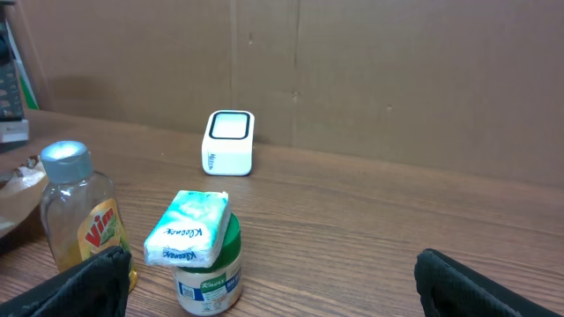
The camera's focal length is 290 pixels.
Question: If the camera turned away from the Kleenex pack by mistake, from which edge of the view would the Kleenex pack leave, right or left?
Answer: left

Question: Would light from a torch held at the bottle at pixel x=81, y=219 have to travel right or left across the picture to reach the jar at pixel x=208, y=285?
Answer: right

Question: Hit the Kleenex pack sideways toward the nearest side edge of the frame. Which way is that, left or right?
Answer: left

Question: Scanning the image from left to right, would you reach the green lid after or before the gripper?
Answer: before

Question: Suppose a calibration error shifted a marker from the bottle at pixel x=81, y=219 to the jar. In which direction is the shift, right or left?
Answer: right

